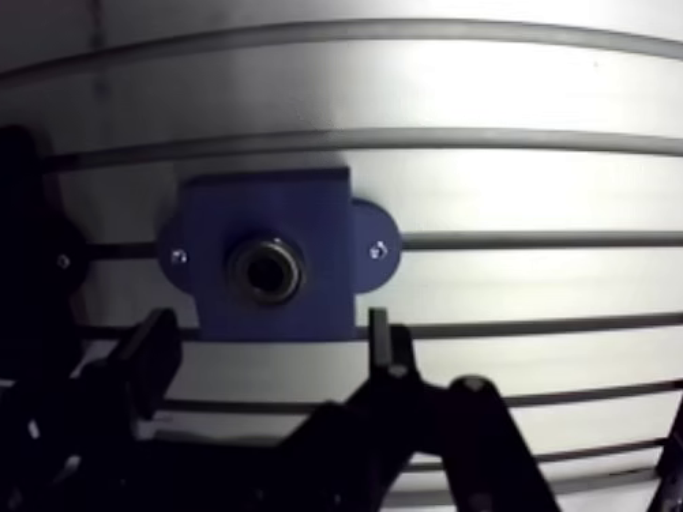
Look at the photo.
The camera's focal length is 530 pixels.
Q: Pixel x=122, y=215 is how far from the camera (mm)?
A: 251
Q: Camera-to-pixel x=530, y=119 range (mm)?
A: 222
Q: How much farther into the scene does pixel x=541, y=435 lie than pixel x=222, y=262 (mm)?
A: 62
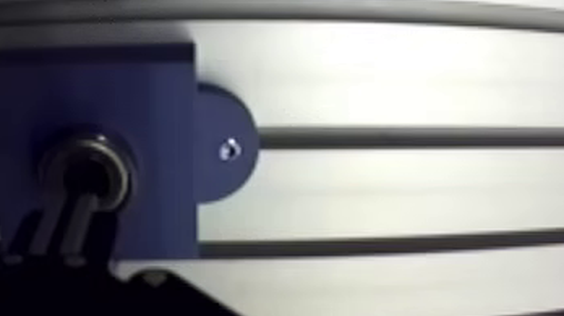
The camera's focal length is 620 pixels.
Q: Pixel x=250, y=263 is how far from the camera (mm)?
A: 259
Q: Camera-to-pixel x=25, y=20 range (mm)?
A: 209
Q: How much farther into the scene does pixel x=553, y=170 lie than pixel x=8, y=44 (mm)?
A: 51
